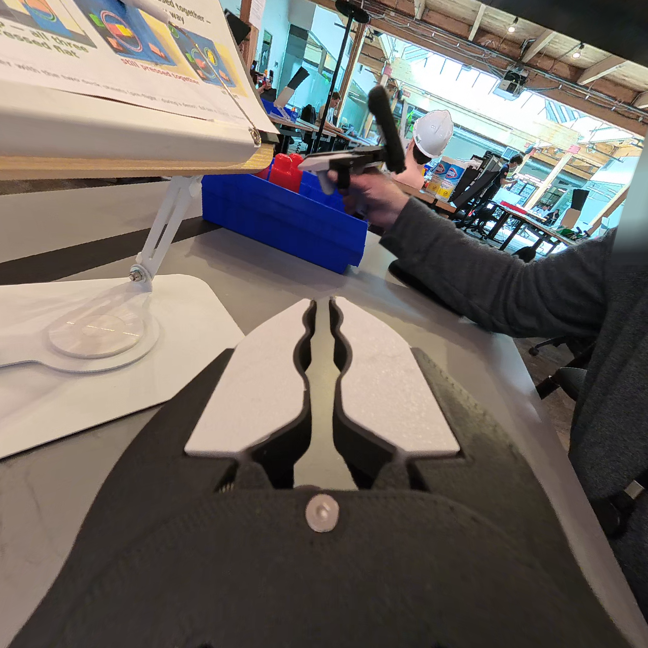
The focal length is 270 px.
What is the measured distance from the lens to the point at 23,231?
30.2cm

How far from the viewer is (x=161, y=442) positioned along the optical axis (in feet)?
0.211

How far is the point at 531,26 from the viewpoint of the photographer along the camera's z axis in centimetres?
450.5

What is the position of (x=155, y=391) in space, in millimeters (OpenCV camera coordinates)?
(-131, 52, 211)

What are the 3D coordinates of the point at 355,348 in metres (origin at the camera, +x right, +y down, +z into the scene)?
(0.011, 0.009, 0.094)

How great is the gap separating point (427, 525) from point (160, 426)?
6.3cm

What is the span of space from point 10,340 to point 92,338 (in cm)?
4.8

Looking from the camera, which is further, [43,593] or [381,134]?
[381,134]

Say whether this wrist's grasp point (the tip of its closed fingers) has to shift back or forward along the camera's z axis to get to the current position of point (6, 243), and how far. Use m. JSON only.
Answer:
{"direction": "forward", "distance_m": 0.138}

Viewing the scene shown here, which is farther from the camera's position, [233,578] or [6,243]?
[6,243]

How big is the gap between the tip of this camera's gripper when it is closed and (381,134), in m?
0.442

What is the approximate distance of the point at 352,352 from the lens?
0.303ft

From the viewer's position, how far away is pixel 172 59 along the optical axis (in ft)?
0.563

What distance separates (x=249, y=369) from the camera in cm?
8.6

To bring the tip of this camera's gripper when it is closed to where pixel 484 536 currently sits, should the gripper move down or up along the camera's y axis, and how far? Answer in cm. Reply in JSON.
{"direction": "down", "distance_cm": 4.7}

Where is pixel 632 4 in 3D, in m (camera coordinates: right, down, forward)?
(2.803, -2.904, 2.472)

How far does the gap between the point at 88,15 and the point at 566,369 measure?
626 mm

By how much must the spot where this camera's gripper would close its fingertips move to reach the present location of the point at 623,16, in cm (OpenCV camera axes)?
(279.6, -286.1, 239.2)

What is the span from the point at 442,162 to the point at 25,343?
2.000m

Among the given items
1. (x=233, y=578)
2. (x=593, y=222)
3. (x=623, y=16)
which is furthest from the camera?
(x=593, y=222)

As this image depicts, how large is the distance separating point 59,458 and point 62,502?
0.027m

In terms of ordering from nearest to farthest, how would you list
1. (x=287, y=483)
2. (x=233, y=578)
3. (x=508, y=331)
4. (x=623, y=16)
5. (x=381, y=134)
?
(x=233, y=578) < (x=287, y=483) < (x=381, y=134) < (x=508, y=331) < (x=623, y=16)

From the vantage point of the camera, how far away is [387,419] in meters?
0.070

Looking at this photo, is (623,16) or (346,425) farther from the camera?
(623,16)

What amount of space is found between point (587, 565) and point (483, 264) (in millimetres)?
396

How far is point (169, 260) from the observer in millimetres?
352

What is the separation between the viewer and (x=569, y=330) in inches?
16.65
